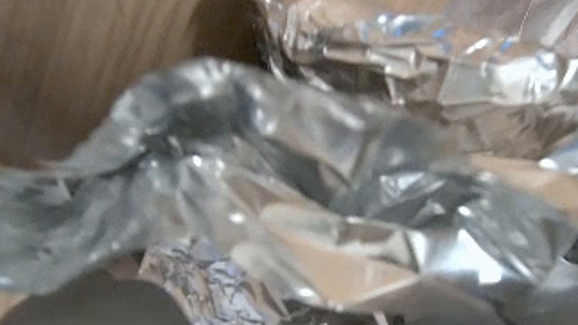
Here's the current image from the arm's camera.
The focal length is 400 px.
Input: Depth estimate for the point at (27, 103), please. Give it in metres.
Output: 0.094
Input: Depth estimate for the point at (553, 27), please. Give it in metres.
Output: 0.385
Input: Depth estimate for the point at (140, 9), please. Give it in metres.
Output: 0.105
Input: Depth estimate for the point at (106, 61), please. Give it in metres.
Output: 0.106
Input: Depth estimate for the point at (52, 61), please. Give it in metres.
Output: 0.093
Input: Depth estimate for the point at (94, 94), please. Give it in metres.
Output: 0.108
